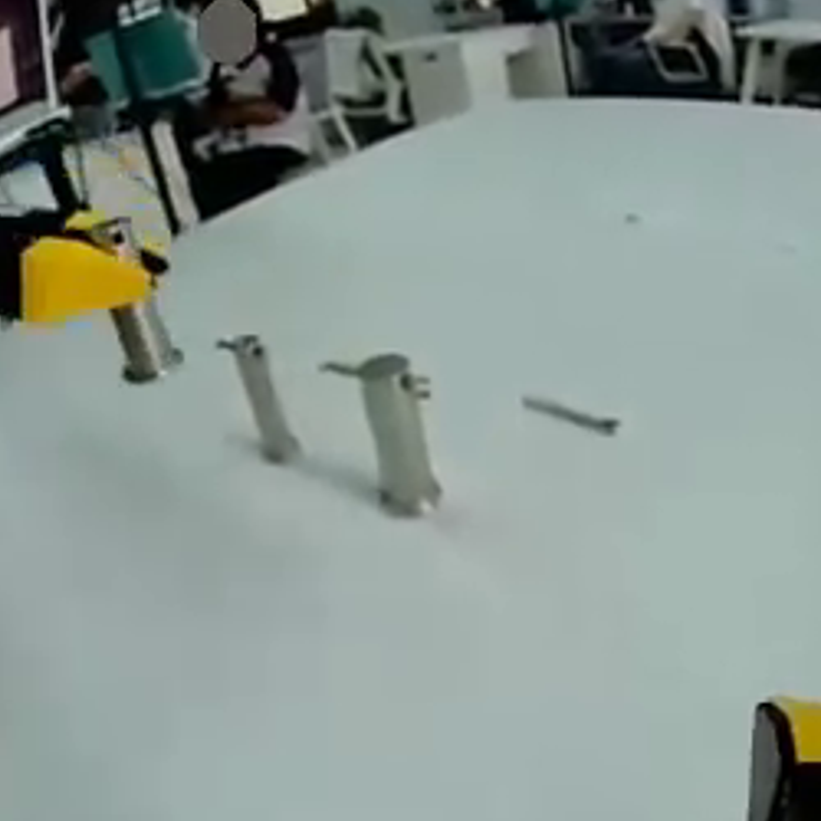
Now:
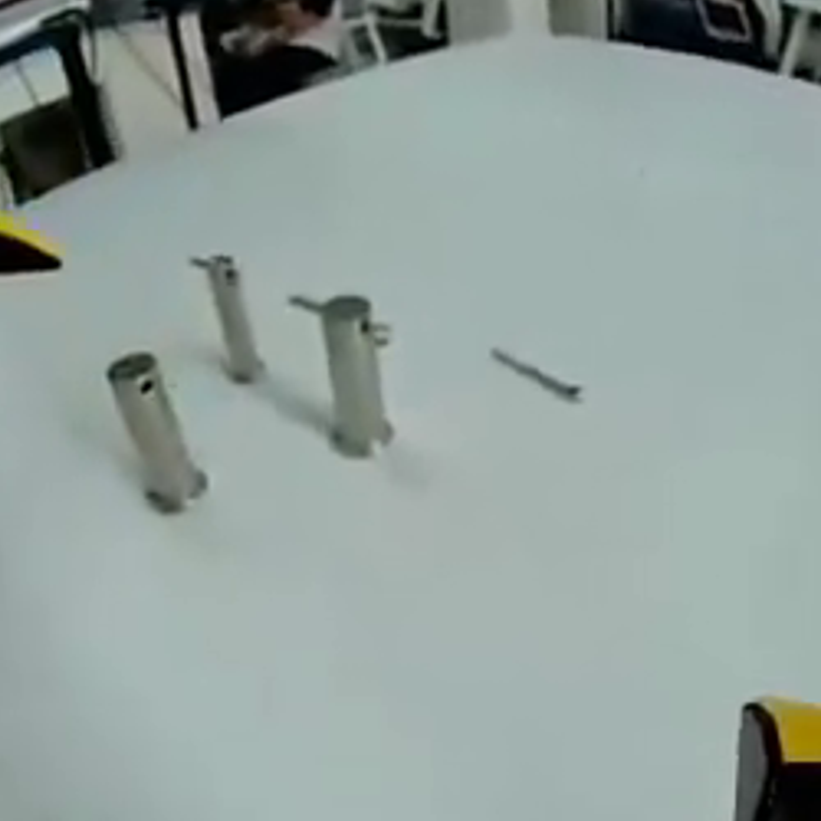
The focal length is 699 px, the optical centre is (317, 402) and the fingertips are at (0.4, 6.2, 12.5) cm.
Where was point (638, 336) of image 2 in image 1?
[657, 364]
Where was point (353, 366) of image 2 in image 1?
[395, 424]
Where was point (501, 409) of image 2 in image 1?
[542, 451]
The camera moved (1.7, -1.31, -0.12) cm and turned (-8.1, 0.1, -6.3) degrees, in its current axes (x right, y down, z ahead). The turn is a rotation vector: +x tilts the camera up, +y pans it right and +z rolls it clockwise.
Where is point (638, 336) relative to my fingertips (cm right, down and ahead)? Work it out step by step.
Same point in image 1: (657, 364)
Lens distortion: too large to triangulate
Depth by eye ≈ 32.2 cm
Right of the camera ≈ 16.0 cm
Down from the camera ≈ -3.3 cm
From the fingertips = (right, down, depth) - fingertips = (16.0, -3.3, 32.2) - (0.4, 6.2, 12.5) = (15.6, -9.5, 19.7) cm
Between the fingers? no
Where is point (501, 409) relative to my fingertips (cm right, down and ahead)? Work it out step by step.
Same point in image 1: (542, 451)
Lens distortion: too large to triangulate
Depth by eye ≈ 29.6 cm
Right of the camera ≈ 8.0 cm
Down from the camera ≈ 0.3 cm
From the fingertips = (right, down, depth) - fingertips = (8.0, 0.3, 29.6) - (0.4, 6.2, 12.5) = (7.6, -5.9, 17.1) cm
Between the fingers? no
